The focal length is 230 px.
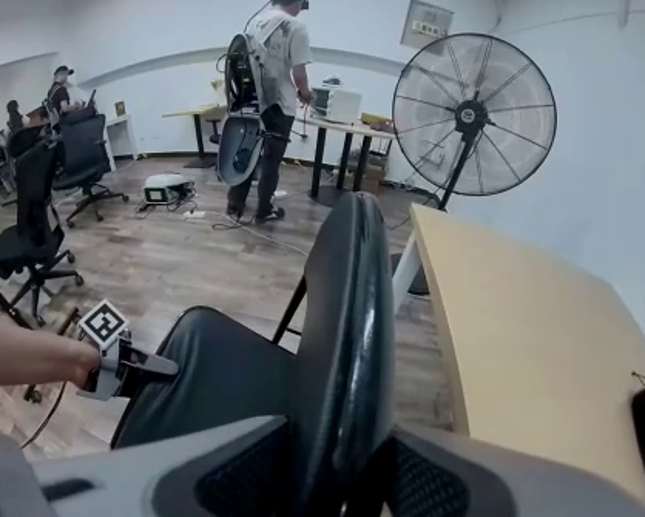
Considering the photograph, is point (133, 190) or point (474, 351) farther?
point (133, 190)

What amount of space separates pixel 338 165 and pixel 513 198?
2166 mm

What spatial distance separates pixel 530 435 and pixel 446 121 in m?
1.355

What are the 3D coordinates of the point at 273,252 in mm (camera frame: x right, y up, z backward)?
(-349, 49, -1681)

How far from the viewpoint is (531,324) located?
0.342m

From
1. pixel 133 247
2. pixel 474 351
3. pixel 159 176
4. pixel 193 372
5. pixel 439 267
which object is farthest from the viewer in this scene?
pixel 159 176

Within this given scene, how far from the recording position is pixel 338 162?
3.167 m

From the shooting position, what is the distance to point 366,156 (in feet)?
7.259

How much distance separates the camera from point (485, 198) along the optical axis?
1912 mm

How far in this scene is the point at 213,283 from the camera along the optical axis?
137.8 cm

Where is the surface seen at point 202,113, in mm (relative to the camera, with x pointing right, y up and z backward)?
(-1405, 1784, -2524)

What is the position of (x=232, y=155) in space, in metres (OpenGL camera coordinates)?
(-0.627, 0.743, -1.589)

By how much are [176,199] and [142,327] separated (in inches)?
60.24

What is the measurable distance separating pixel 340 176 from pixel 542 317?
260.5 centimetres

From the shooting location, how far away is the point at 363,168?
2.280 metres

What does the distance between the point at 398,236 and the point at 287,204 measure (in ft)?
3.610

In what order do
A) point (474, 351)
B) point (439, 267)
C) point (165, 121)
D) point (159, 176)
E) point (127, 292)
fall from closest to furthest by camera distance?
point (474, 351), point (439, 267), point (127, 292), point (159, 176), point (165, 121)

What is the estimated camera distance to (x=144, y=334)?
102.9cm

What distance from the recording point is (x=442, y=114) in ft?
3.536

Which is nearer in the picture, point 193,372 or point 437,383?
point 193,372

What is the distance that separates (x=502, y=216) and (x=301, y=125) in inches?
101.82

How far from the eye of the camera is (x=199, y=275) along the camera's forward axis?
4.654 feet

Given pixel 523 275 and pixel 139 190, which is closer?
pixel 523 275
